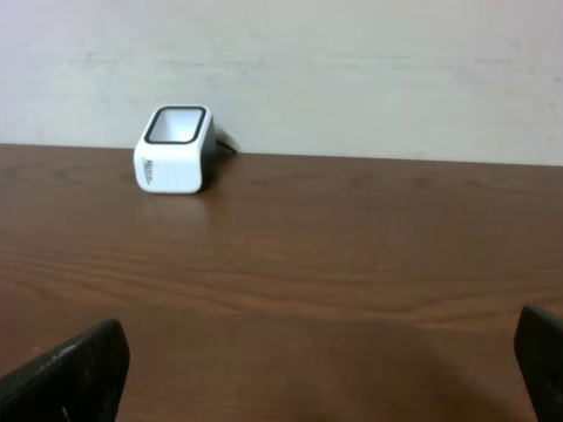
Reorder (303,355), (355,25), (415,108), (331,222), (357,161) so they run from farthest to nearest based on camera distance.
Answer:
(357,161), (415,108), (355,25), (331,222), (303,355)

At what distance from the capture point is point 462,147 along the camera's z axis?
21.98 inches

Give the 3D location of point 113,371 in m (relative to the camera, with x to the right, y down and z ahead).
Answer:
(-0.038, 0.036, 0.090)

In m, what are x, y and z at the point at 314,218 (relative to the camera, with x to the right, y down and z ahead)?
(0.041, 0.009, 0.454)

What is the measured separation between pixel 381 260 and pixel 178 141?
312 mm

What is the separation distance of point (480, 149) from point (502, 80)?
0.339 feet

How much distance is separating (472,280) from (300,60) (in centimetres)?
37.4

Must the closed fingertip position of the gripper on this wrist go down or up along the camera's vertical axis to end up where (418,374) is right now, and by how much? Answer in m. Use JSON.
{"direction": "down", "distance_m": 0.084}

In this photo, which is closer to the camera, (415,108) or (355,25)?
(355,25)

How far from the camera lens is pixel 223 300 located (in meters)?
0.345

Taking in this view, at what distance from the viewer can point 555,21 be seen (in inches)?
17.78

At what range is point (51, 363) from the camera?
0.249 feet

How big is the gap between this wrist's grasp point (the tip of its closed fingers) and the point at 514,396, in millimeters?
234

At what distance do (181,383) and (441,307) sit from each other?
0.218 metres

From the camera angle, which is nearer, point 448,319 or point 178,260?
point 448,319

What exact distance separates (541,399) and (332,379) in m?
0.207

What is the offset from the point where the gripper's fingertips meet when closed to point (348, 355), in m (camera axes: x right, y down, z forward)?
(0.044, 0.076, 0.192)

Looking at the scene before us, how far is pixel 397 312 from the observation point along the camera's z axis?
320 mm

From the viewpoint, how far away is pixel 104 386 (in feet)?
0.284

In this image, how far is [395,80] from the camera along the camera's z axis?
1.732 ft

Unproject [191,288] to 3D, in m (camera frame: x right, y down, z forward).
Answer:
(-0.082, 0.072, 0.361)

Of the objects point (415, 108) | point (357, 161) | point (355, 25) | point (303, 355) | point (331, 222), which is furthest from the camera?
point (357, 161)

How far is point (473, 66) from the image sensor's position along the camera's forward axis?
1.633ft

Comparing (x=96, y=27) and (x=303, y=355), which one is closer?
(x=303, y=355)

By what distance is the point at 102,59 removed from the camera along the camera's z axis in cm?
59.6

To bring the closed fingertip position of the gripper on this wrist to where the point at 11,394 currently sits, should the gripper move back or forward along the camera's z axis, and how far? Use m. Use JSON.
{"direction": "back", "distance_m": 0.028}

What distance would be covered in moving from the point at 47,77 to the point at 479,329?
2.287 feet
